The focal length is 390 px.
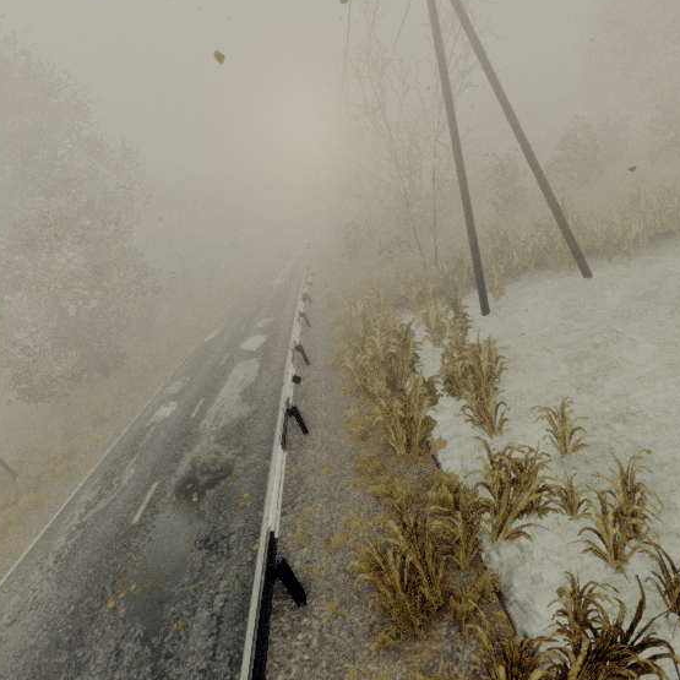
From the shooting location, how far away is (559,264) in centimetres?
1509

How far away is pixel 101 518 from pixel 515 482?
10.4 m

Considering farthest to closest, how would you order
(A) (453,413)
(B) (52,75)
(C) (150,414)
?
(B) (52,75) > (C) (150,414) > (A) (453,413)

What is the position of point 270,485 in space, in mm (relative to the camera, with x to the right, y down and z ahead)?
(-1641, 3445, 9092)

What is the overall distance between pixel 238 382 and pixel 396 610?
12.1 m

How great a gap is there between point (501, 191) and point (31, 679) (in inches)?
1132

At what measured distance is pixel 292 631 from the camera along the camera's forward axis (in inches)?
228

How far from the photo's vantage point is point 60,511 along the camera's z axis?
11.7m

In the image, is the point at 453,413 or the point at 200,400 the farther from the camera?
the point at 200,400

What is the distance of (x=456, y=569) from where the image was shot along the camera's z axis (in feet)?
19.2

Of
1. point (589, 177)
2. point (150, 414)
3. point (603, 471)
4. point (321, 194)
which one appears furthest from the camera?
point (321, 194)

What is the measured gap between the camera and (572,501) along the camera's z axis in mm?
5998

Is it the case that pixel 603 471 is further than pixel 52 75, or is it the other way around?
pixel 52 75

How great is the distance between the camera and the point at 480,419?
8.42 metres

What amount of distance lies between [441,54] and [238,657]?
1483cm

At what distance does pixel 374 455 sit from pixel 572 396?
484 cm

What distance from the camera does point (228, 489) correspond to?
372 inches

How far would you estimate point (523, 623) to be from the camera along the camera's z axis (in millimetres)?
5102

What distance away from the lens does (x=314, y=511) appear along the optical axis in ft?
26.1

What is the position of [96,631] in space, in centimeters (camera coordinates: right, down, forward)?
(-438, 525, 684)

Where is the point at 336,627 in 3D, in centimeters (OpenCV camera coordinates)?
(-5, 428, 563)
